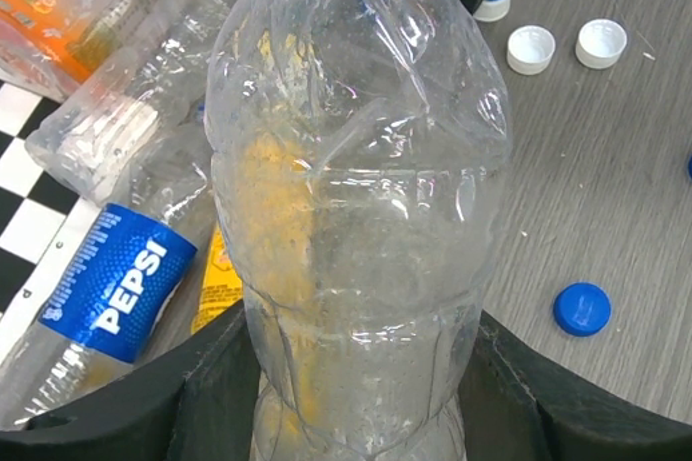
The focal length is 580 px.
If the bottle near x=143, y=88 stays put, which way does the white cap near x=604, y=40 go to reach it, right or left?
left
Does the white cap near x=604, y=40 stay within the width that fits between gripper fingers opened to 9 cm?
yes
